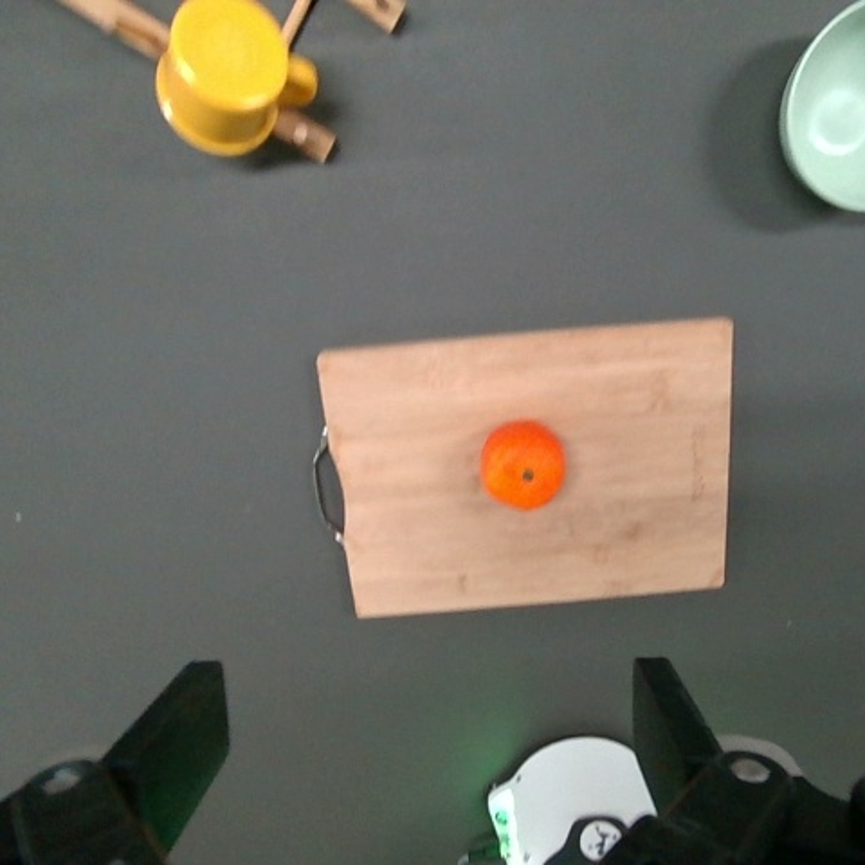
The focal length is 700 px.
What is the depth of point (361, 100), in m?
0.506
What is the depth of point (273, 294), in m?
0.548
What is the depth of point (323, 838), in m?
0.712
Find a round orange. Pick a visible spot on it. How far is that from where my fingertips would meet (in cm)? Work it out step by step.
Where the fingertips would meet: pixel (431, 704), depth: about 16.4 cm
Round orange: pixel (525, 460), depth: about 51.9 cm
Ahead = object depth - fingertip depth = 51.9 - 16.4 = 35.5 cm
Right of the fingertips: about 4.7 cm
Down from the fingertips: about -4.7 cm
Total distance = sqrt(ahead^2 + right^2 + down^2) = sqrt(35.5^2 + 4.7^2 + (-4.7)^2) = 36.1 cm
